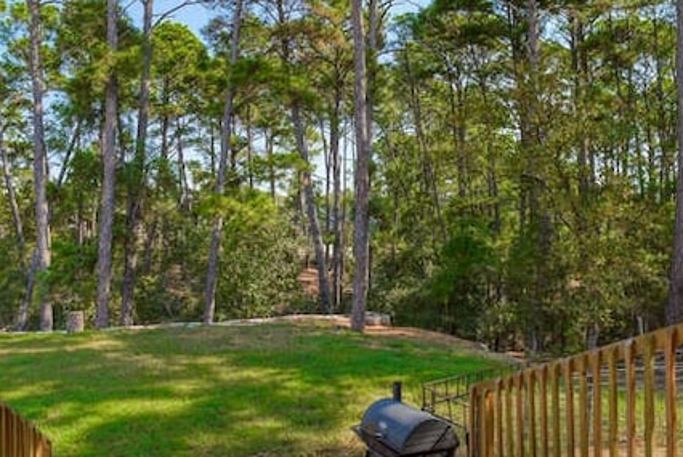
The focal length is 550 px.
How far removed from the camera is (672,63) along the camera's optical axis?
665 inches

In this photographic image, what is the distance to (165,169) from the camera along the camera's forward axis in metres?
15.8

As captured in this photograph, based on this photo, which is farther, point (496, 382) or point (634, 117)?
point (634, 117)

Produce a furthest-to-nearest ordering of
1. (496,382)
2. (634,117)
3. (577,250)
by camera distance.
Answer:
(634,117)
(577,250)
(496,382)

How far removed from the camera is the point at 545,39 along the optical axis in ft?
52.8

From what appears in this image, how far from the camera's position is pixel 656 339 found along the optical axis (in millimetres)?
2076

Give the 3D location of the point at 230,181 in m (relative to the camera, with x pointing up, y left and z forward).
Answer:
(1.38, 3.33, 16.17)

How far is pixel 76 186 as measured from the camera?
15.5 metres

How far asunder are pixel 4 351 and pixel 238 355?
12.8 ft

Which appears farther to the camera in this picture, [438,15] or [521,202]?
[438,15]

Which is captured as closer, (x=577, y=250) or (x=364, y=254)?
(x=577, y=250)

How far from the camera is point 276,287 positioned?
1637 cm

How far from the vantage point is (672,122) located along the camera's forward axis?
16036mm

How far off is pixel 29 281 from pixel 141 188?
12.9 ft

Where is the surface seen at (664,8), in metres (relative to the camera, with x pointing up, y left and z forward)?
(6.21, -9.11, 15.97)

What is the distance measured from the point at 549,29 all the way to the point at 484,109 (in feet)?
22.0

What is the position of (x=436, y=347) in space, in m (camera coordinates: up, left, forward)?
(-2.23, -1.78, 10.37)

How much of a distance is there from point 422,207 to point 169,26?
30.7 feet

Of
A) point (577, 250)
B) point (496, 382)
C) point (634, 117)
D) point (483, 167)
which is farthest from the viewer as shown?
point (483, 167)

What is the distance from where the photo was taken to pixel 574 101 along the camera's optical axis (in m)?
10.1

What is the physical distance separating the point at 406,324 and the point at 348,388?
822 centimetres

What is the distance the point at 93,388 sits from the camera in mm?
6500

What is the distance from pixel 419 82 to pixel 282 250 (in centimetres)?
705
